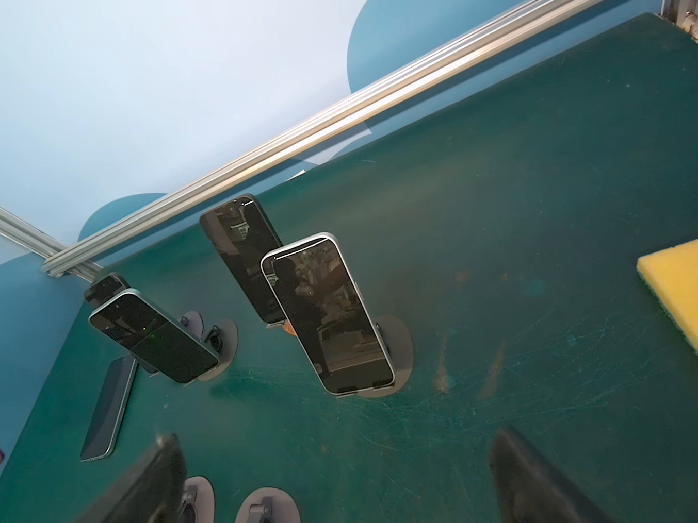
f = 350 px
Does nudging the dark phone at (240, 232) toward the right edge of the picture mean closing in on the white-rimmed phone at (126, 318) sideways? No.
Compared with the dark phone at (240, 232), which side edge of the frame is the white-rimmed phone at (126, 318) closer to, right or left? Left.
